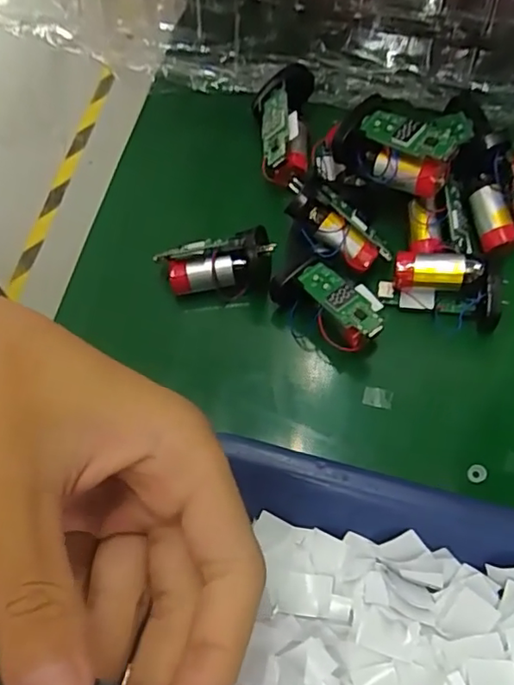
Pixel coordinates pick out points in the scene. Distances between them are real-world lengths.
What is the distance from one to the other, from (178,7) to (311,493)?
26.5cm

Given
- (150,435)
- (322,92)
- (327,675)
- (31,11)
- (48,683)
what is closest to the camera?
(48,683)

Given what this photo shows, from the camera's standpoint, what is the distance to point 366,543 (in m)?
0.20

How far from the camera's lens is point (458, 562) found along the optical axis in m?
0.20

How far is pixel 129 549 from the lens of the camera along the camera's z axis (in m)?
0.16

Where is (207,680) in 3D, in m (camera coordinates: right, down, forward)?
(-0.012, 0.083, 0.129)

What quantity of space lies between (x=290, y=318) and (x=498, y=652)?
0.16 meters

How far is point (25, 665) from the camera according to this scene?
0.11 m

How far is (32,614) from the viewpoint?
116 mm

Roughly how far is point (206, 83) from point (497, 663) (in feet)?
1.00

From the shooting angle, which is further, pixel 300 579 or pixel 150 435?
pixel 300 579

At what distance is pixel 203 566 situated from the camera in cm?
14.9

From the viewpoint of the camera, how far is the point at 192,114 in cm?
34.6

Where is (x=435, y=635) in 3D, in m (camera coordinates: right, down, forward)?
(0.065, 0.107, 0.193)

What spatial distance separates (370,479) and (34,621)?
0.12m

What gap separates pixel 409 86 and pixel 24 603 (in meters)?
0.30

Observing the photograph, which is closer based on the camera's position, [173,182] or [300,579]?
[300,579]

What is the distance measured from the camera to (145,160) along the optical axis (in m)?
0.38

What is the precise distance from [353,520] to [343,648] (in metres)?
0.05

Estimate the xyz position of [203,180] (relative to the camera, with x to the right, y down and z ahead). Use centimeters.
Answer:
(-3.4, -9.8, 38.7)

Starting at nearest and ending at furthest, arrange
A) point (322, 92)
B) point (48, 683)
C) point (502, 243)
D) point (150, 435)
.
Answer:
point (48, 683) < point (150, 435) < point (502, 243) < point (322, 92)

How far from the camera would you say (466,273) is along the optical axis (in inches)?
9.88
